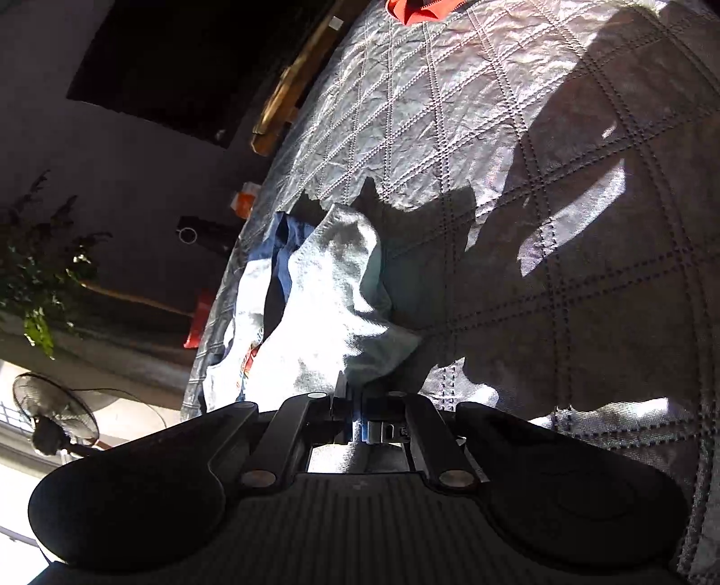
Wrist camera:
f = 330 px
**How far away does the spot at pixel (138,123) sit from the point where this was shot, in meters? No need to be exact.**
0.78 meters

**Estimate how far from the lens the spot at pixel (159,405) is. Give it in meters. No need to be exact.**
1.11 meters

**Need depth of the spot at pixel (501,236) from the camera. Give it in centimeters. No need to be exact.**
13 centimeters

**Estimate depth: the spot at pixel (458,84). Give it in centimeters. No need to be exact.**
17 centimeters

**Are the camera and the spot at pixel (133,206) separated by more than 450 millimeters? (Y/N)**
Y

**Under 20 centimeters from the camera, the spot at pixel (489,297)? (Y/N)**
Y

